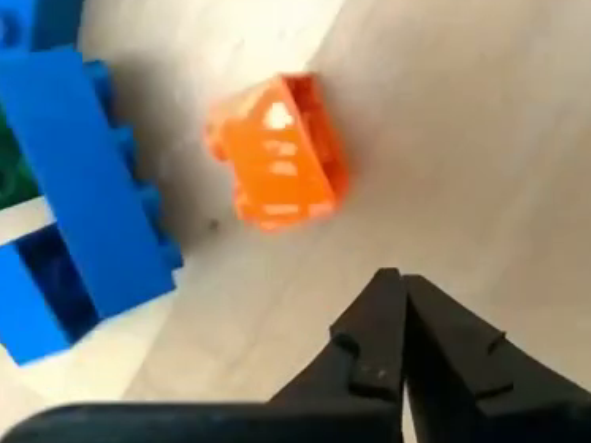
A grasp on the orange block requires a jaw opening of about 3cm.
